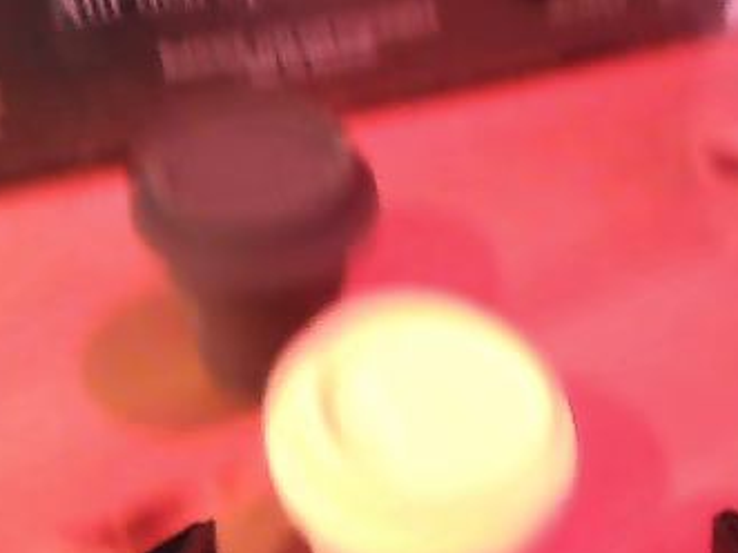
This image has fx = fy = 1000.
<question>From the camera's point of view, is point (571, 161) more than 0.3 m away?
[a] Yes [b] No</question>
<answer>[b] No</answer>
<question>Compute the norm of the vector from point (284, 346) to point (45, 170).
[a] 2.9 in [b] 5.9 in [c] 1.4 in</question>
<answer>[a] 2.9 in</answer>
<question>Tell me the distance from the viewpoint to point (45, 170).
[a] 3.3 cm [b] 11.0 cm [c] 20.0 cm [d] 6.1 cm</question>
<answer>[c] 20.0 cm</answer>
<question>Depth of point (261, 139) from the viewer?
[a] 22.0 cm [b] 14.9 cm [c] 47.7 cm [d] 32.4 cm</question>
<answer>[b] 14.9 cm</answer>
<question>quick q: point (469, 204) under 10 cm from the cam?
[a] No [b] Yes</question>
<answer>[a] No</answer>
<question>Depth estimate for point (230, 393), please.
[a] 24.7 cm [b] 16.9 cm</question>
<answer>[b] 16.9 cm</answer>
